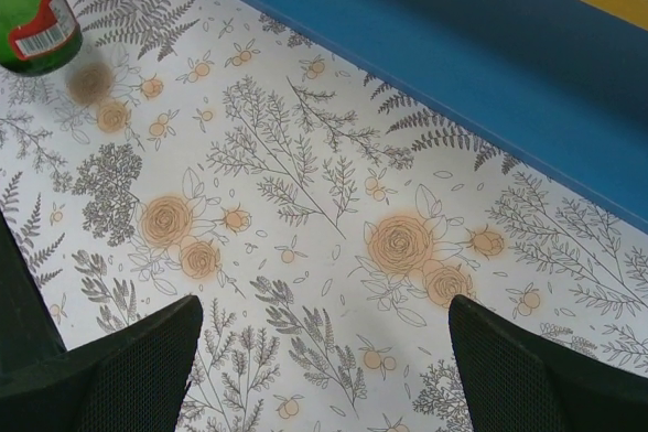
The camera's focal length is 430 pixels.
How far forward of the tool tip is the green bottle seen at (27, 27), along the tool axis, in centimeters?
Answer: Estimated 20 cm.
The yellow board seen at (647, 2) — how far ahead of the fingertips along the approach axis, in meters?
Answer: Around 0.09 m forward.
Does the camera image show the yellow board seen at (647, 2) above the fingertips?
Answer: Yes.
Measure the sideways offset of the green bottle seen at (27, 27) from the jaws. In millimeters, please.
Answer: 187 mm to the left.
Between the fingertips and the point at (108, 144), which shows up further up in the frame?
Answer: The point at (108, 144) is further up in the frame.
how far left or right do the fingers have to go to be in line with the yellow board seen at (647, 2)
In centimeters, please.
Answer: Around 12 cm to the right.
